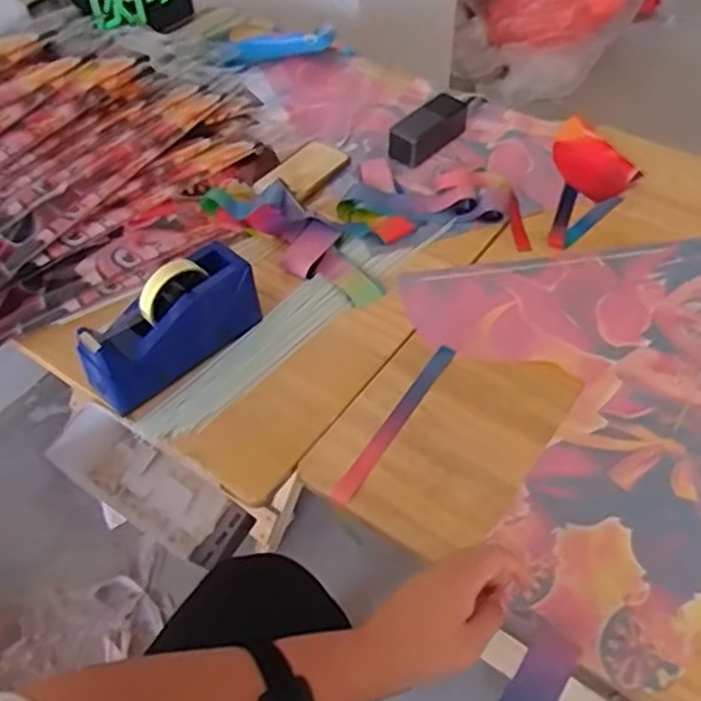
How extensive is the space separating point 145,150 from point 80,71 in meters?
0.143

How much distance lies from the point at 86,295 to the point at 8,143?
0.228 meters

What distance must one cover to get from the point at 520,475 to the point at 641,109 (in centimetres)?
158.8

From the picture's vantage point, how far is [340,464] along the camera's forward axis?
2.419ft

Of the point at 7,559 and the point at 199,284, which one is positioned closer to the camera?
the point at 199,284

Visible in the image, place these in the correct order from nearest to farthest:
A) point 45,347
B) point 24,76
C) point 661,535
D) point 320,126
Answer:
point 661,535, point 45,347, point 24,76, point 320,126

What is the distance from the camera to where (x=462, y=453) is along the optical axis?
2.437ft

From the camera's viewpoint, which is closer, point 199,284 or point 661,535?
point 661,535

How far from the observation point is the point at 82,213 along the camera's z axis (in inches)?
35.50

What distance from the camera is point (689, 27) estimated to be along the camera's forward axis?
2.173 meters

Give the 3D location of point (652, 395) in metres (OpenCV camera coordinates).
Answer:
(0.328, 0.049, 0.776)

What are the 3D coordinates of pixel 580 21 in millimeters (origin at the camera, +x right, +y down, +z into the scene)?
(627, -897, 1946)

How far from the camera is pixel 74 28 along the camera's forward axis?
3.400ft

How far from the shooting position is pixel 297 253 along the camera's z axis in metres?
0.916

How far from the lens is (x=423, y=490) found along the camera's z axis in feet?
2.355

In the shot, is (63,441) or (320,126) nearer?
(63,441)

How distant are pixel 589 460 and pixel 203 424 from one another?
0.408 metres

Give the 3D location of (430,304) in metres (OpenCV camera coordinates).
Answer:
(0.098, -0.057, 0.873)

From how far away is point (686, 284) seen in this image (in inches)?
34.66

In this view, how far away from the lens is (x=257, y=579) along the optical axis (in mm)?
678

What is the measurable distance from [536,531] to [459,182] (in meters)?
0.519

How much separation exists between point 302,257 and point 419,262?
15.0 cm

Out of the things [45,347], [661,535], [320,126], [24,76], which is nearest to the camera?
[661,535]
